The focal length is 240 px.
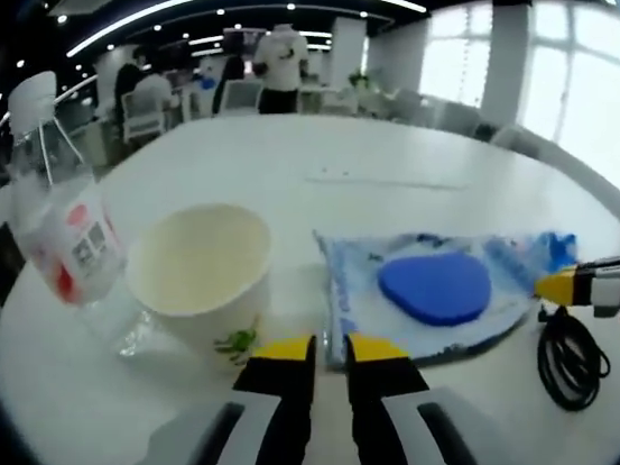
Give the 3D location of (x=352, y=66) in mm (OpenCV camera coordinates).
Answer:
(899, -3790, 4440)

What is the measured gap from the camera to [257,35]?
2.188 metres

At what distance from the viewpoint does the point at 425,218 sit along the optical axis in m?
0.266

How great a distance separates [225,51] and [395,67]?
3.755 metres

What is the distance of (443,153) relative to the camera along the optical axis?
53.8 cm

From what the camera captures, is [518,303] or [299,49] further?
[299,49]

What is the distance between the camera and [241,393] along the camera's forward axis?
65 millimetres

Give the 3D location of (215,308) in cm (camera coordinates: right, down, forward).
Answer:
(-3.2, 2.5, 7.4)

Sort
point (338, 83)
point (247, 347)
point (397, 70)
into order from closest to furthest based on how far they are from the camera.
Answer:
point (247, 347) → point (397, 70) → point (338, 83)

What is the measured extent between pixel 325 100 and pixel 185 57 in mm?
1987

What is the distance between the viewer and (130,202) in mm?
278

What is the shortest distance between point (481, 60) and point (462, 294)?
3541mm

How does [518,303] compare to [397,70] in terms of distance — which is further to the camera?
[397,70]

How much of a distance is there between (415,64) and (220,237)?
4.986 m

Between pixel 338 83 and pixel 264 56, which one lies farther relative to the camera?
pixel 338 83

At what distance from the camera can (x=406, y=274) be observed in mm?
177

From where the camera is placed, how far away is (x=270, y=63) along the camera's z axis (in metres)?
1.898

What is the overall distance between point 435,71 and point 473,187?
4.018m

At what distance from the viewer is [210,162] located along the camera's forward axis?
39.4 centimetres

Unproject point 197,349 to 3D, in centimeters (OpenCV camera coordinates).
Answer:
(-5.3, 5.3, 9.2)

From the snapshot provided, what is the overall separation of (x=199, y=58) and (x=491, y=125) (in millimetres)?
4931

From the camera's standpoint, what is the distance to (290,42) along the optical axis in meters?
1.776

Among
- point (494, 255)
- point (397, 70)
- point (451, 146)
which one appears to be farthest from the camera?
point (397, 70)
